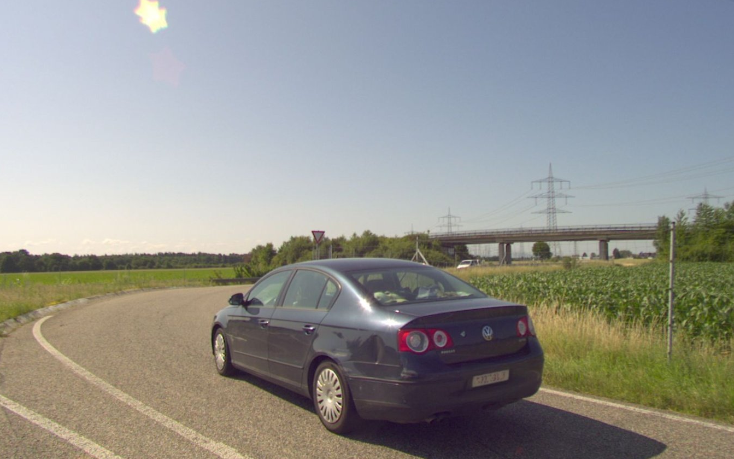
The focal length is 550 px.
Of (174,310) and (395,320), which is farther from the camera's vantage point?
(174,310)

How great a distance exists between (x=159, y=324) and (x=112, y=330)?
4.13ft

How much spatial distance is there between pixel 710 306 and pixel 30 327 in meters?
14.9

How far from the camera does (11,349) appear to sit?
28.7ft

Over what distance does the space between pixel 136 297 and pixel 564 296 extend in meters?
21.6

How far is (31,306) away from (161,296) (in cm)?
905

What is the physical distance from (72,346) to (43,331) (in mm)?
2871

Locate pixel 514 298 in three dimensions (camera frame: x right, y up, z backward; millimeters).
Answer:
(1087, -499, -4075)

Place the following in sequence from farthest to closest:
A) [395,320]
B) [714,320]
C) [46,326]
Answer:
1. [46,326]
2. [714,320]
3. [395,320]

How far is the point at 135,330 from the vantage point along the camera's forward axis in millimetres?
11281

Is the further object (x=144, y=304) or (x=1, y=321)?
(x=144, y=304)

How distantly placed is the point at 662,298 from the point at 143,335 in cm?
1175

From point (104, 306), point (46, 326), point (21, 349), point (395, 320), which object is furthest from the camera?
point (104, 306)

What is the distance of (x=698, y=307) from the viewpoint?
11.7m

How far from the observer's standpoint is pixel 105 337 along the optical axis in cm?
1012

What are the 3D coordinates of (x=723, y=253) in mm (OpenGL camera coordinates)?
(51582, -3442, -81688)

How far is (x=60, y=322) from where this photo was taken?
12.9 m

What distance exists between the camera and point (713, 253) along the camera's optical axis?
81.1 meters

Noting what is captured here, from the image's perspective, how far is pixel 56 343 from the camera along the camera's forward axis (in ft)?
30.8

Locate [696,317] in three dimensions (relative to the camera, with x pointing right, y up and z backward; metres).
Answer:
(6.70, -1.75, -11.42)

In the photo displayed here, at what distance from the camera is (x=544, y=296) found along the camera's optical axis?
4345 mm

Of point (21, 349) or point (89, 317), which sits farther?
point (89, 317)

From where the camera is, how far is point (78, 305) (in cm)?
1762
